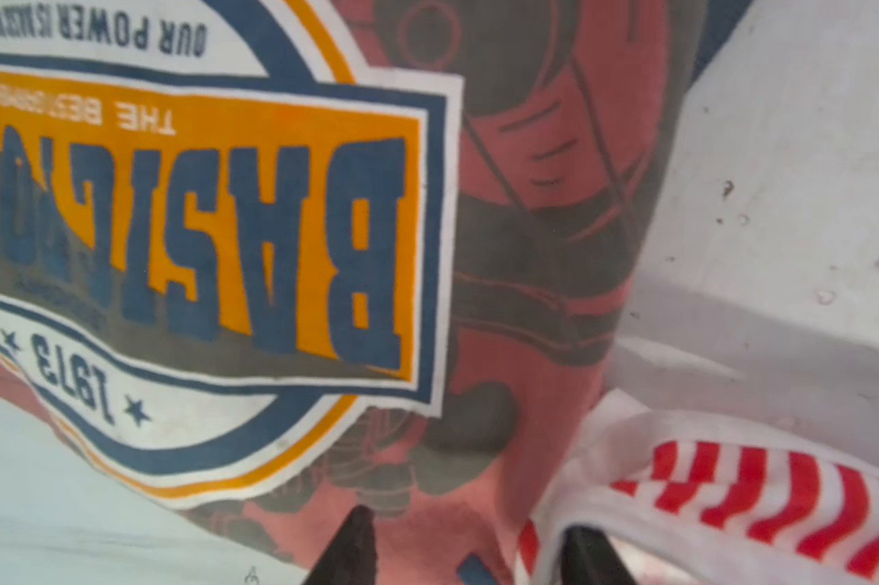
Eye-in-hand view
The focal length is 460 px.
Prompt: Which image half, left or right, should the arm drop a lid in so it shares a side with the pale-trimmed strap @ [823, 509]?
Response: right

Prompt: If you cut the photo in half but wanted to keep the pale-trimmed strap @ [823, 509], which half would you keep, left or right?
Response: right

